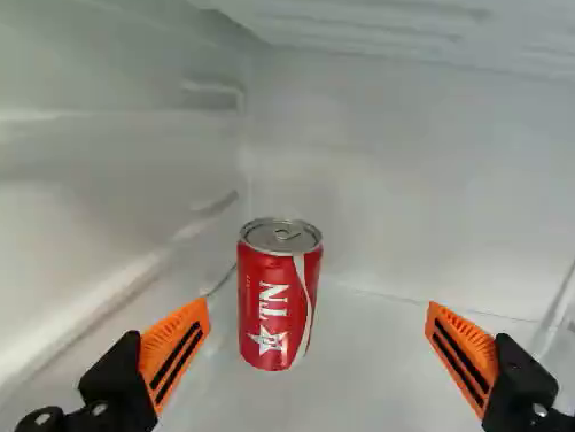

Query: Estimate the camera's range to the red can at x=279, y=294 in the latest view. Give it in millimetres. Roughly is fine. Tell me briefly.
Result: Around 169 mm.
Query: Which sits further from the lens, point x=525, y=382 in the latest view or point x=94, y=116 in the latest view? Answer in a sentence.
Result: The farther one is point x=94, y=116 in the latest view.
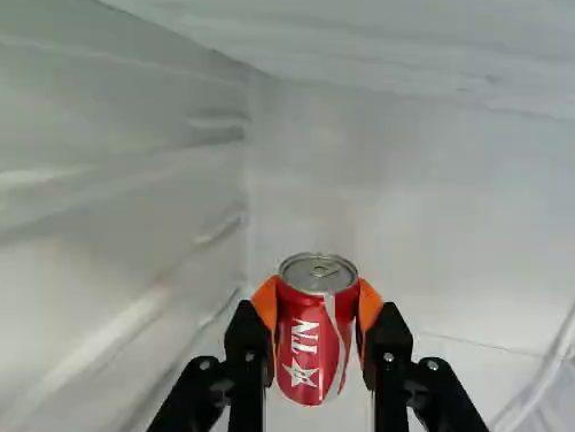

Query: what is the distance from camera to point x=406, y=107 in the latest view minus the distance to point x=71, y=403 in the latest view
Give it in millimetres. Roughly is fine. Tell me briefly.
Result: Estimated 112 mm.
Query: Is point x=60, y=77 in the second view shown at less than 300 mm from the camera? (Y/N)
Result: Y
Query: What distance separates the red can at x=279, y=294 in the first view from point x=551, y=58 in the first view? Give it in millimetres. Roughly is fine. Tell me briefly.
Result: About 219 mm apart.
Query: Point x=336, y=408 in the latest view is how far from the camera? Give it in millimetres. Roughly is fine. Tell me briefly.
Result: 315 mm.
